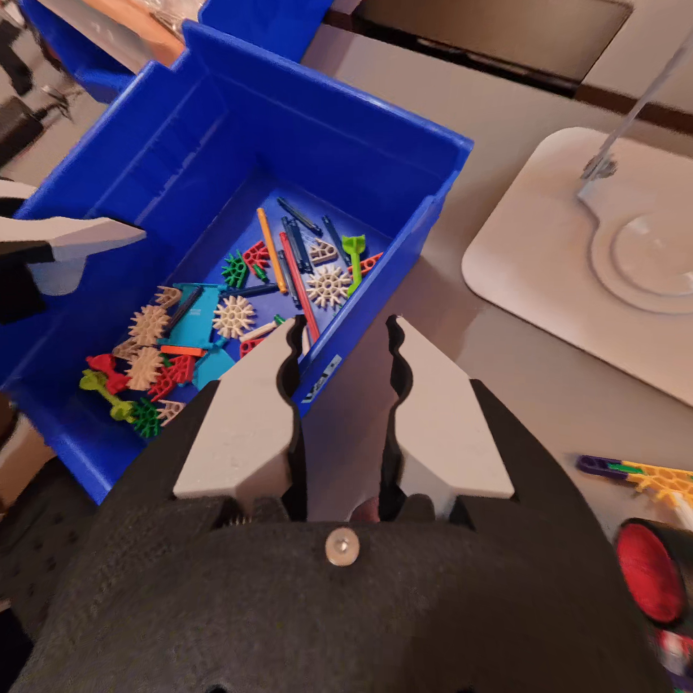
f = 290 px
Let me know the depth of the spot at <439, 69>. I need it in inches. Somewhere near 11.2 in.
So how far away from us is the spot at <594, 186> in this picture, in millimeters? It's roughly 221 mm from the lens.
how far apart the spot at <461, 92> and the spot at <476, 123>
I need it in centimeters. Estimated: 3.9 cm.
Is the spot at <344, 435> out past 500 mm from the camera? no
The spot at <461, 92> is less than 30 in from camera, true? yes
